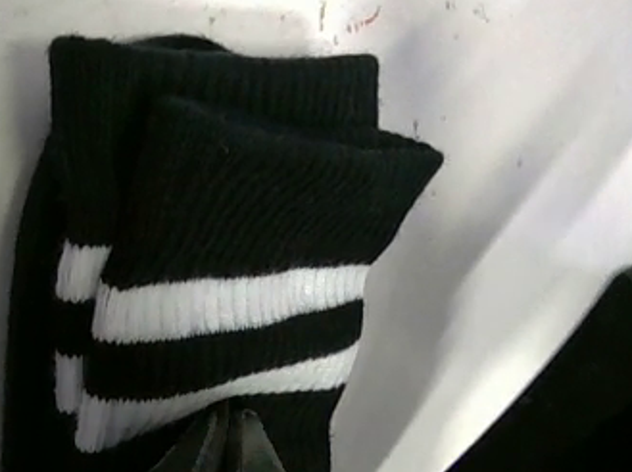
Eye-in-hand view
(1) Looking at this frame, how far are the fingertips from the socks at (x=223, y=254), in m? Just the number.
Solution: 0.040
